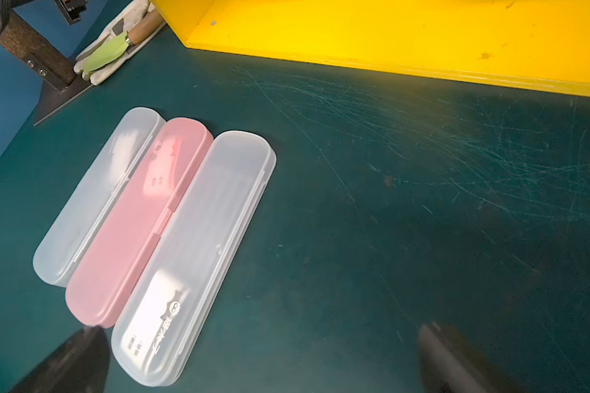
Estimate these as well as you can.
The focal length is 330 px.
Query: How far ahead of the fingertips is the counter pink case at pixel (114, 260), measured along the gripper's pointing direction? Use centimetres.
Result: 19.7 cm.
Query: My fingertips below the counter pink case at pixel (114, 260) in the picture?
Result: Yes.
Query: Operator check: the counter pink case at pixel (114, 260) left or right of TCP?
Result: Left, I think.
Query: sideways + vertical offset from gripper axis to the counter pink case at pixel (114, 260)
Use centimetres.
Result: The gripper should go 15.0 cm to the left and 15.0 cm down.
